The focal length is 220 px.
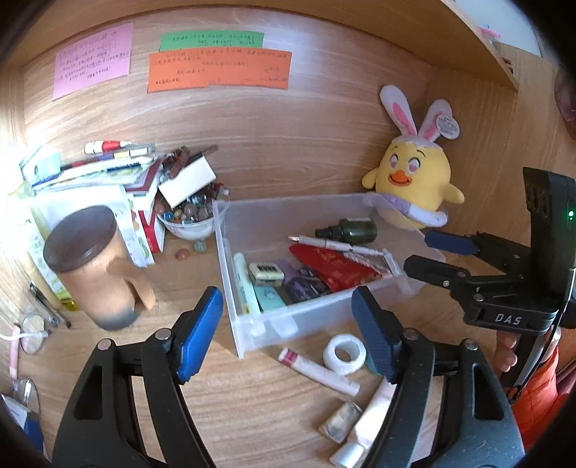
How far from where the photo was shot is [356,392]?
0.519ft

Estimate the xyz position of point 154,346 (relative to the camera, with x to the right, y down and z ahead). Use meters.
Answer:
(-0.048, 0.041, 0.062)

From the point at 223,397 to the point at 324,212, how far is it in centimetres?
26.7

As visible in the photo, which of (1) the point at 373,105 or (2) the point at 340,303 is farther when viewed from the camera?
(1) the point at 373,105

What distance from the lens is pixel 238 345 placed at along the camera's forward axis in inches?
6.58

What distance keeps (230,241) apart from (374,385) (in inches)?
9.90

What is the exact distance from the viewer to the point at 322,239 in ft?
1.034

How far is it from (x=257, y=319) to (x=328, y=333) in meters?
0.109

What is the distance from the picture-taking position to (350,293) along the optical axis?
0.176m

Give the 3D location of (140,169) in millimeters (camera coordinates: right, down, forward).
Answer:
(-157, -68, 191)

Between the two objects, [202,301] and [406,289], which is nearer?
[202,301]

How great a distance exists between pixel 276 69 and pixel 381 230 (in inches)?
11.86

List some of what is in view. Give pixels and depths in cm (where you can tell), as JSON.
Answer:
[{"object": "brown canister", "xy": [90, 262]}, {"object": "small cream box", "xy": [265, 273], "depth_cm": 23.5}, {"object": "clear plastic bin", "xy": [248, 335]}, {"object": "dark green bottle", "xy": [349, 230], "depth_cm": 31.3}, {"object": "red-capped tube", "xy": [317, 370], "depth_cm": 17.4}, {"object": "white pen", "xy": [334, 246], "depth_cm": 30.9}]

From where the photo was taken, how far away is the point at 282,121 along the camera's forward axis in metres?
0.321

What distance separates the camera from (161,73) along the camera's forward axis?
0.206m

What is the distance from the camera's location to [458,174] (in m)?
0.329

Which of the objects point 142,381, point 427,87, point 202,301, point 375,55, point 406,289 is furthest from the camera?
point 427,87

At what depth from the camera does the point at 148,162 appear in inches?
7.86
